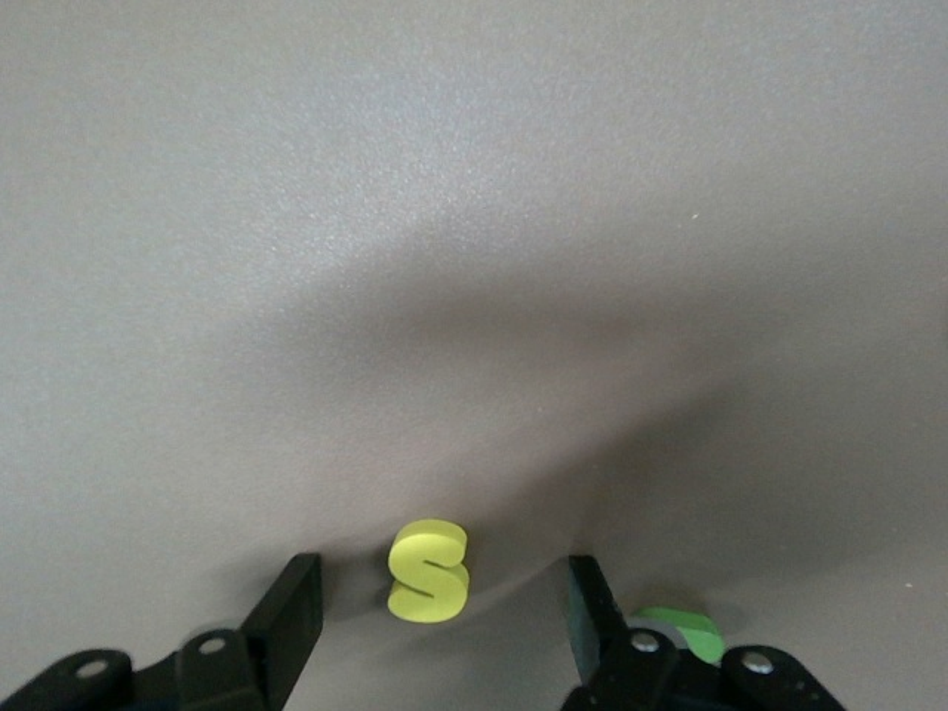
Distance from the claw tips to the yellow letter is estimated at 0.022 metres.
